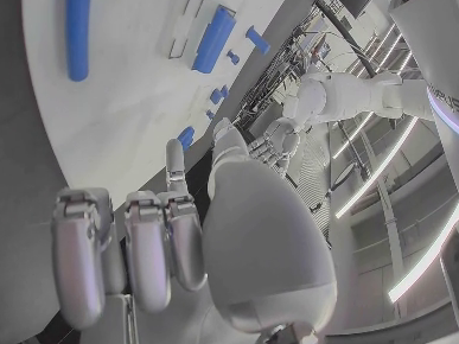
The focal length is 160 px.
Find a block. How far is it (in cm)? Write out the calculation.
Location: (216, 37)
Opposite edges: (198, 70), (228, 10)
Apparent span = sqrt((228 - 198)^2 + (70 - 10)^2) = 67 px
True span ≈ 6.4 cm
Distance from the camera = focal length * true span / apparent span = 160 * 6.4 / 67 = 15.3 cm
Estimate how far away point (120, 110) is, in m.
0.145
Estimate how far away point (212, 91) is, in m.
0.316
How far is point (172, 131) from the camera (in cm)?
29.7
